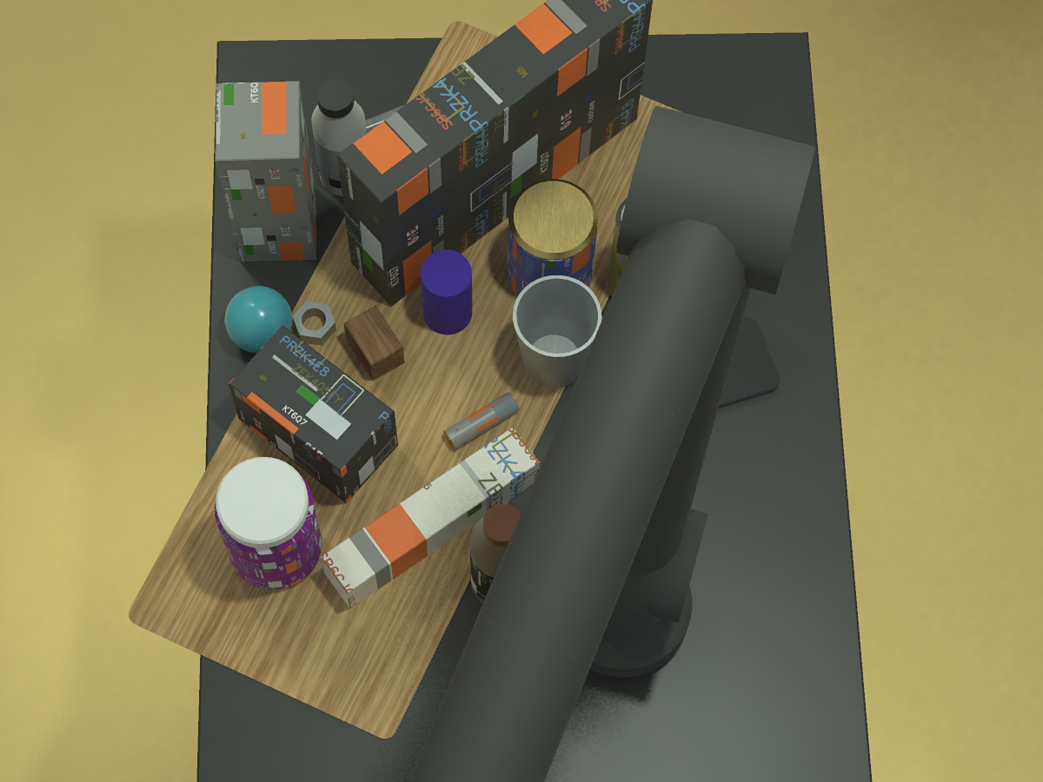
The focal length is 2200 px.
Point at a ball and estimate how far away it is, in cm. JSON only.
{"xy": [256, 316], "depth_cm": 183.4}
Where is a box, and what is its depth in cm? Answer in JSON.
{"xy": [490, 135], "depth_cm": 176.3}
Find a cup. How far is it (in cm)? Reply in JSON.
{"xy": [555, 328], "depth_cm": 187.9}
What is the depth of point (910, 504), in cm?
267.0
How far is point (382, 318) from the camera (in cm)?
185.7
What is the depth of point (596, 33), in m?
1.771
